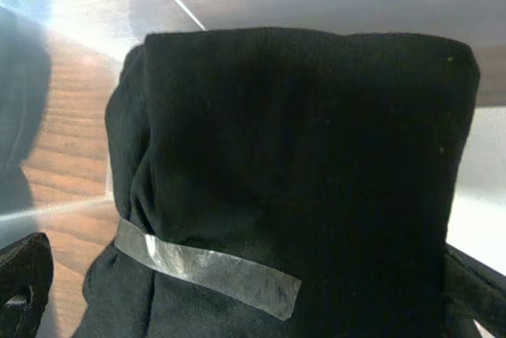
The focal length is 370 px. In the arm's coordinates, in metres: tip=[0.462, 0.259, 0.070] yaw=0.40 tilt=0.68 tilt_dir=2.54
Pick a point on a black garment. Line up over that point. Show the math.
Black garment: at (287, 130)
Where the gripper would land: (251, 258)
Offset right in the image ≈ 0.011 m
Offset up in the image ≈ 0.037 m
Image right, in the arm's axes = (cos(yaw), sin(yaw)) = (cos(0.40), sin(0.40)) = (0.921, 0.389)
Image up, in the arm's axes = (-sin(yaw), cos(yaw)) = (-0.389, 0.921)
Move = offset right × image right + offset up × image up = 0.011 × (0.921, 0.389) + 0.037 × (-0.389, 0.921) = (-0.004, 0.038) m
Target = tip + move = (0.462, 0.259) + (-0.004, 0.038) = (0.458, 0.297) m
Distance to move = √((-0.004)² + 0.038²) = 0.038 m
Lined up already (within 0.02 m)? 0.038 ≥ 0.02, so no
